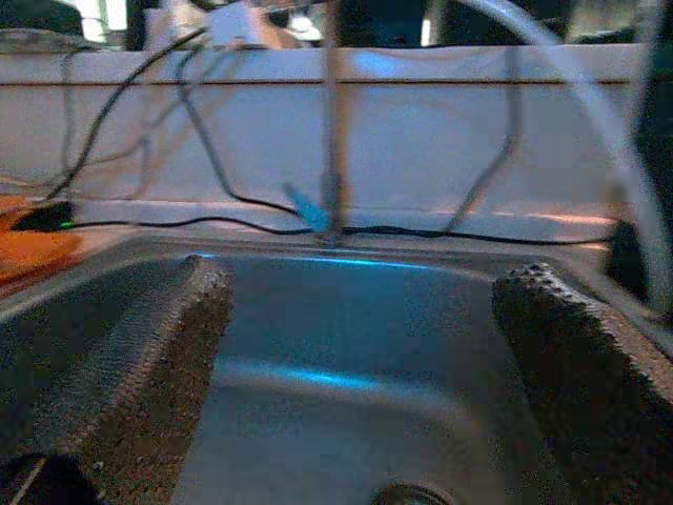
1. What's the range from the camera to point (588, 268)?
Looks like 43.8 centimeters.
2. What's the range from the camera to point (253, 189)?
Looks like 55.4 centimeters.
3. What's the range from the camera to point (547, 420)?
Looks like 8.1 centimeters.
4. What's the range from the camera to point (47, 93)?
Looks like 56.5 centimeters.
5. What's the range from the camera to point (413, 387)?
Looks like 47.6 centimeters.
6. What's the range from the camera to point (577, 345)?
Looks like 7.2 centimeters.
